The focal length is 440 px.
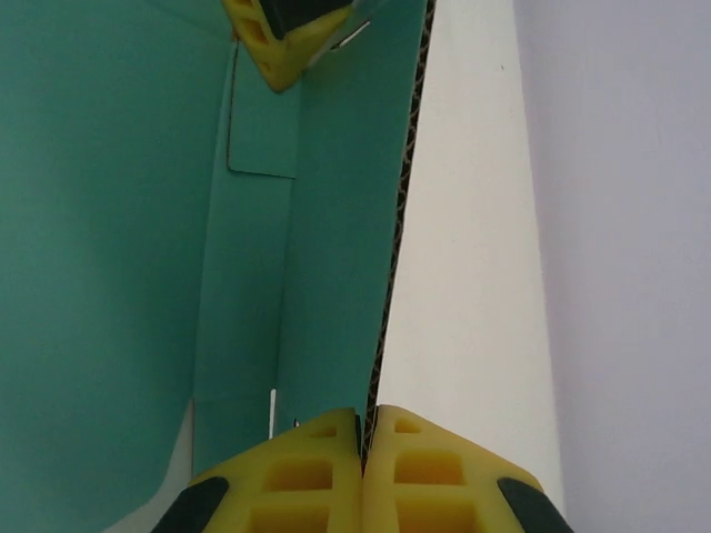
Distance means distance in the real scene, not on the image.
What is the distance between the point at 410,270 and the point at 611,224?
0.300 meters

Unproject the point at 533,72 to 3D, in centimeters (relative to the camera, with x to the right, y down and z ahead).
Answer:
(19.9, -21.9, 48.8)

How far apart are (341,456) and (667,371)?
1.770 feet

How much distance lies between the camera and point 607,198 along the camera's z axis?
0.478 meters

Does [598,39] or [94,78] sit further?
[598,39]

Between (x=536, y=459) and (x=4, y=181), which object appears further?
(x=536, y=459)

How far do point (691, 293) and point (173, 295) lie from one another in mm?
507

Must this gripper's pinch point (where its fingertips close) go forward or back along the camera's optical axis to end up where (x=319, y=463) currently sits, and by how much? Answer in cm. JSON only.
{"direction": "back", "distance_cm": 2.2}

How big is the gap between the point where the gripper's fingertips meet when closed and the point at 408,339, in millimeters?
222

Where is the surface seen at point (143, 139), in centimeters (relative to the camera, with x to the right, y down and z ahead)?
(-6.1, -3.6, 12.3)

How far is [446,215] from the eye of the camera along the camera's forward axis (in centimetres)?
35.5

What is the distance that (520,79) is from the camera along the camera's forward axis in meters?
0.479

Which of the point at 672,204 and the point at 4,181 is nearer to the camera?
the point at 4,181

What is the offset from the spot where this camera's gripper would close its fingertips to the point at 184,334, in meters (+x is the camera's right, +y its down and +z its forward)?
(-0.055, -0.014, 0.042)

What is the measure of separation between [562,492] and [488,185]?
46.0 centimetres

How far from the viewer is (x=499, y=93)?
0.438 metres

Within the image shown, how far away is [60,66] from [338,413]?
0.112m

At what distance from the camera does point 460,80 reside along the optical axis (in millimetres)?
374

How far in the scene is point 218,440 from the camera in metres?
0.142

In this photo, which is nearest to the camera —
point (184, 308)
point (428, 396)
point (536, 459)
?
point (184, 308)

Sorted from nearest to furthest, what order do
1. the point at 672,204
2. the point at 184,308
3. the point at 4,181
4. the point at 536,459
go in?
the point at 4,181
the point at 184,308
the point at 672,204
the point at 536,459

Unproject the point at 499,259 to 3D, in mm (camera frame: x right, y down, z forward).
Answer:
(142, -6, 436)

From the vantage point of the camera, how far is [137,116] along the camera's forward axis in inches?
4.75

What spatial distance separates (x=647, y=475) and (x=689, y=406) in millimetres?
112

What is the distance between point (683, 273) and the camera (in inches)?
17.48

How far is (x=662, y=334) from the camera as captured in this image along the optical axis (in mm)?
471

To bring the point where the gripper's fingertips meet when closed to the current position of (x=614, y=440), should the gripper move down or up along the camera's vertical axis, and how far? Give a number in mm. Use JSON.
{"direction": "down", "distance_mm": 181}
